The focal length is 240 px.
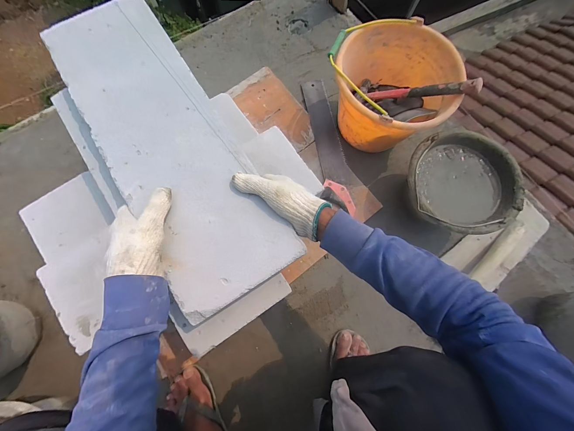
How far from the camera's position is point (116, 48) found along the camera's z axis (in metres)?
0.438

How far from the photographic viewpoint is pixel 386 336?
2.081 ft

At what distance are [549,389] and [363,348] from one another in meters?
0.456

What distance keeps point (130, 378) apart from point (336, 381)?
235mm

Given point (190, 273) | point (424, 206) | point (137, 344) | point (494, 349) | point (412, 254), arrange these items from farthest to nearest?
point (424, 206) → point (190, 273) → point (412, 254) → point (137, 344) → point (494, 349)

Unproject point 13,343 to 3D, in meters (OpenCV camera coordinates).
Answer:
(-0.574, 0.269, 0.509)

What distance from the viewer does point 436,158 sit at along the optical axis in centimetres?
60.1

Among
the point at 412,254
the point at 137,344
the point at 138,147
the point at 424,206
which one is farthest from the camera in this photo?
the point at 424,206

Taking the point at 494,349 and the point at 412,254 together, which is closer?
the point at 494,349

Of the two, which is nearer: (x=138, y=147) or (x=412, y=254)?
(x=412, y=254)

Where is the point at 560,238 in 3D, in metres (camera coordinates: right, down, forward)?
(0.767, 0.065, 0.681)

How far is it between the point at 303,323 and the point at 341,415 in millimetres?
395

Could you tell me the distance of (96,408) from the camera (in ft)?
0.779

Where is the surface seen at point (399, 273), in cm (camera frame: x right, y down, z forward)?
(14.3, 7.4, 31.0)

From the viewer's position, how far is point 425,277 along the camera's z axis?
0.973 feet

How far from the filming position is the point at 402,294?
31.2cm

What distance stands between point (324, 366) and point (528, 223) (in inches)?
27.03

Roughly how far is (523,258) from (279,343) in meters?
0.709

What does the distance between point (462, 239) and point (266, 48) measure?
33.63 inches

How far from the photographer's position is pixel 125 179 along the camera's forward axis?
38.5 cm

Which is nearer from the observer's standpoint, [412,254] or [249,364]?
[412,254]

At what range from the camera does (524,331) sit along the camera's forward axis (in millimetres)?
250

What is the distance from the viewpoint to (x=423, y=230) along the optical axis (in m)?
0.673
